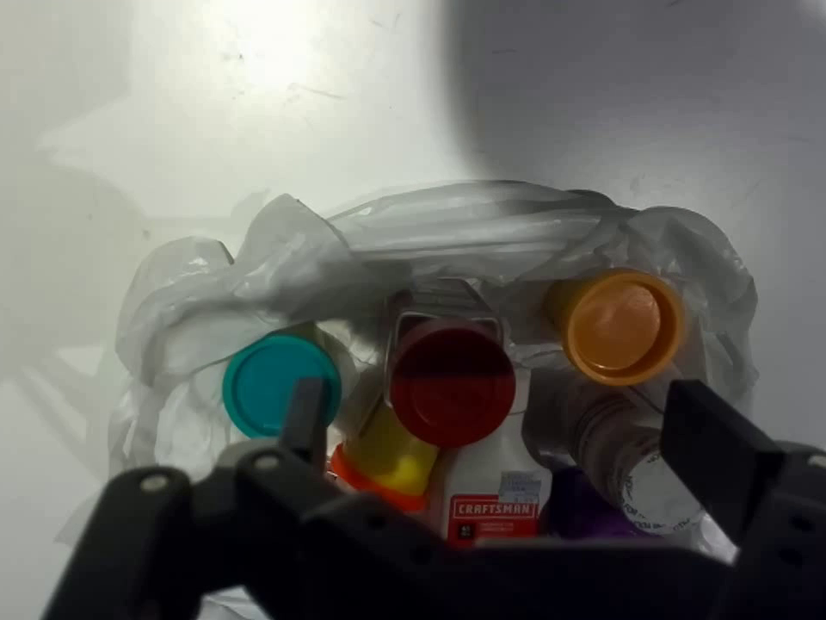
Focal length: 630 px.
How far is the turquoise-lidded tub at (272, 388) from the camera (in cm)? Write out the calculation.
Real size ≈ 4.9 cm
Edge pixels: (223, 395), (337, 372)
Apparent size = √((337 - 223)² + (395 - 372)²) = 116 px
Distance from the camera = focal length · real size / apparent size = 630 · 4.9 / 116 = 26.6 cm
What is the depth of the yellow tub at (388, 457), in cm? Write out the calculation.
Real size ≈ 4.1 cm
Edge pixels: (357, 436), (424, 493)
Apparent size = √((424 - 357)² + (493 - 436)²) = 88 px
Distance from the camera = focal length · real size / apparent size = 630 · 4.1 / 88 = 29.4 cm
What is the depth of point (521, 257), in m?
0.27
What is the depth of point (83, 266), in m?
0.31
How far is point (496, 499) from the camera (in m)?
0.30
